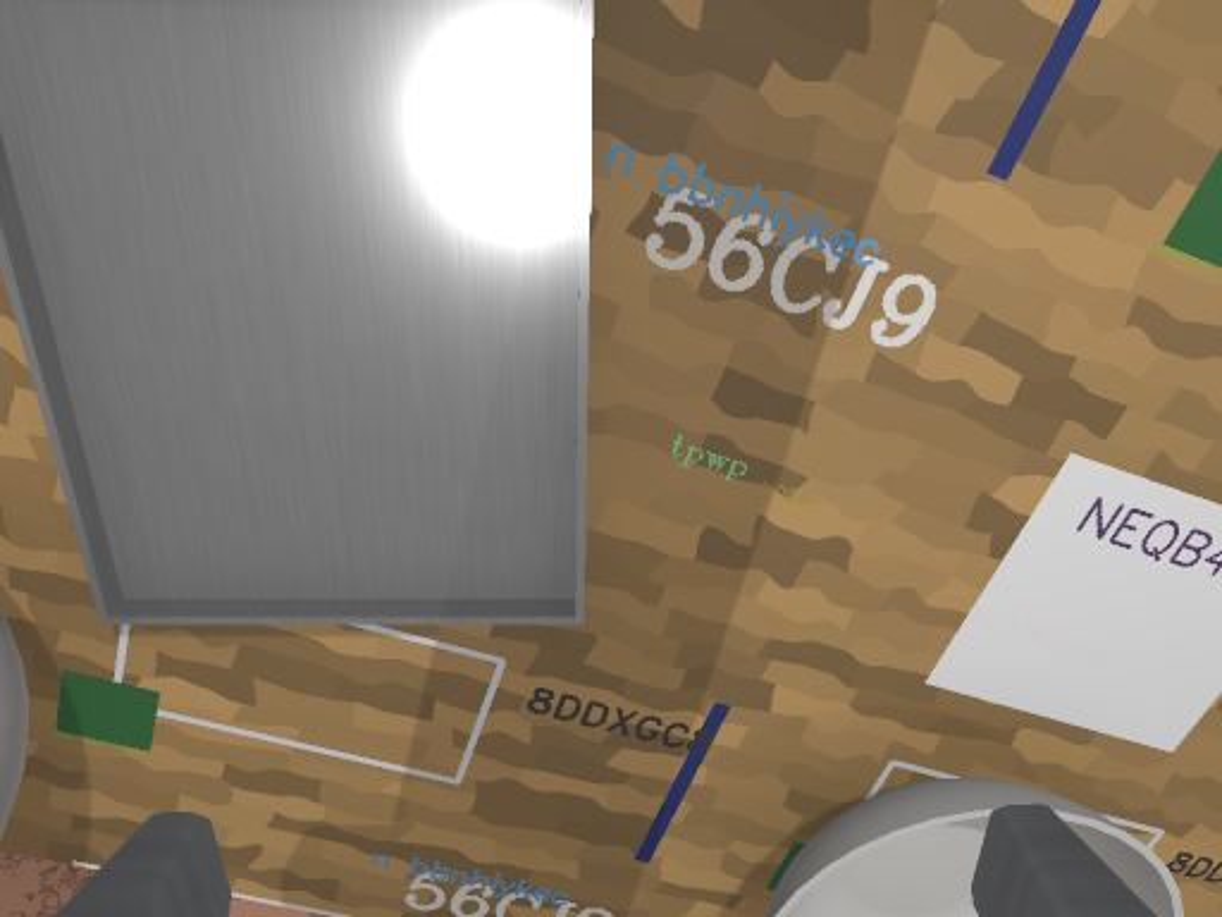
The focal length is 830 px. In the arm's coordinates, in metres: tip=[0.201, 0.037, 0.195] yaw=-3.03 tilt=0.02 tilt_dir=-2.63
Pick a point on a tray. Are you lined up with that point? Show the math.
Tray: at (306, 302)
Spot straight below the gripper: (587, 373)
Offset right in the image ~ -0.075 m
Offset up in the image ~ 0.022 m
Image right, in the arm's axes = (cos(yaw), sin(yaw)) = (cos(-3.03), sin(-3.03)) = (-0.994, -0.111)
Image up, in the arm's axes = (-sin(yaw), cos(yaw)) = (0.111, -0.994)
Move = offset right * image right + offset up * image up = -0.075 * (-0.994, -0.111) + 0.022 * (0.111, -0.994) = (0.077, -0.014) m
Goal = tip + move = (0.201, 0.037) + (0.077, -0.014) = (0.278, 0.023) m
Distance to move = sqrt(0.077**2 + (-0.014)**2) = 0.078 m
Lined up (within 0.02 m)? 0.078 >= 0.02, so no
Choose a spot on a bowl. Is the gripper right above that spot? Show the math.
Bowl: at (941, 853)
Spot straight below the gripper: (587, 373)
Offset right in the image ~ 0.135 m
Offset up in the image ~ -0.193 m
Image right, in the arm's axes = (cos(yaw), sin(yaw)) = (cos(-3.03), sin(-3.03)) = (-0.994, -0.111)
Image up, in the arm's axes = (-sin(yaw), cos(yaw)) = (0.111, -0.994)
Move = offset right * image right + offset up * image up = 0.135 * (-0.994, -0.111) + (-0.193) * (0.111, -0.994) = (-0.156, 0.177) m
Goal = tip + move = (0.201, 0.037) + (-0.156, 0.177) = (0.045, 0.214) m
Distance to move = sqrt((-0.156)**2 + 0.177**2) = 0.236 m
Lined up (within 0.02 m)? 0.236 >= 0.02, so no
